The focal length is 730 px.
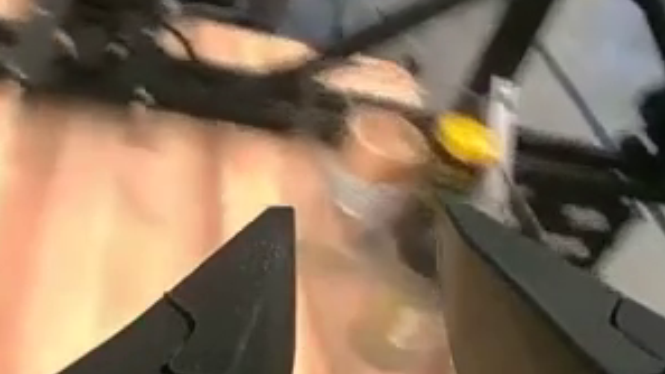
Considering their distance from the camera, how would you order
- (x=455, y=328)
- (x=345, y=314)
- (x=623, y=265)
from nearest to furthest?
(x=455, y=328), (x=345, y=314), (x=623, y=265)

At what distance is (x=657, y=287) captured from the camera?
7.238 ft

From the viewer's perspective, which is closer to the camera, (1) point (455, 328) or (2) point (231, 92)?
(1) point (455, 328)

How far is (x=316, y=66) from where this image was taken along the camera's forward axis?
0.650m

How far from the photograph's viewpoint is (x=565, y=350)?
69 mm

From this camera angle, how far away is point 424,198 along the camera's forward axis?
0.577 m

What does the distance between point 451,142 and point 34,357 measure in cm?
32.2

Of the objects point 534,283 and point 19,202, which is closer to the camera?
point 534,283

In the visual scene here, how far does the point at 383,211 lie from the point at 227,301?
1.468ft

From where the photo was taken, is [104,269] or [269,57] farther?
[269,57]

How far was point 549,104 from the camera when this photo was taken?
9.640 ft

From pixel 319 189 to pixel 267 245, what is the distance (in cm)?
54.7

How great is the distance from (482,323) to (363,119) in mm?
445

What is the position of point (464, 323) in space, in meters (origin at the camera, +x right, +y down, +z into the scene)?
(0.017, 0.017, 0.097)

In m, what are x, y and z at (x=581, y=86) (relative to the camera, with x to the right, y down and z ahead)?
(1.073, -0.439, 3.137)

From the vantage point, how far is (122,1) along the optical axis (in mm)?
584

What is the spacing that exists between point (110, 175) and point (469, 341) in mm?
505

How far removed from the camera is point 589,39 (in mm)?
3624

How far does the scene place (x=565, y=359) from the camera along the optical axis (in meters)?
0.069

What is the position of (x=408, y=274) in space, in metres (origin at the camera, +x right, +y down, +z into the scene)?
(0.047, 0.053, 0.462)

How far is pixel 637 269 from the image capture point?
224.6cm

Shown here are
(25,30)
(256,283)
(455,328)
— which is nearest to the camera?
(256,283)

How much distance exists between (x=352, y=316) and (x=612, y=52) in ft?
11.246
